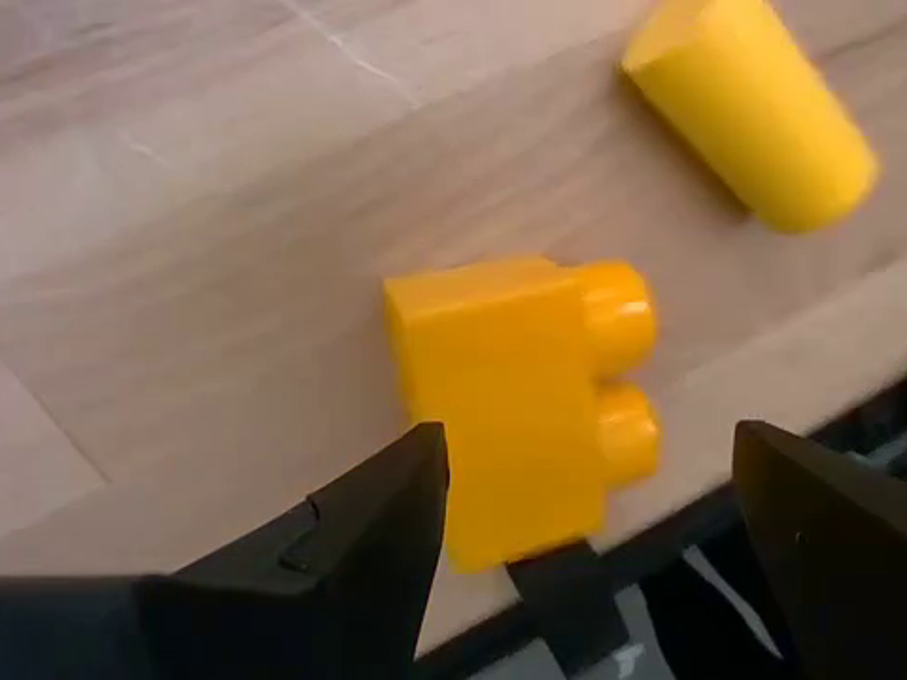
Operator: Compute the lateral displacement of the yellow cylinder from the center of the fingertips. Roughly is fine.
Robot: 0.04 meters to the right
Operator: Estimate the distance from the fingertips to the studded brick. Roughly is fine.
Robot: roughly 0.02 meters
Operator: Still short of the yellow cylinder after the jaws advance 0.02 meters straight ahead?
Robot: yes
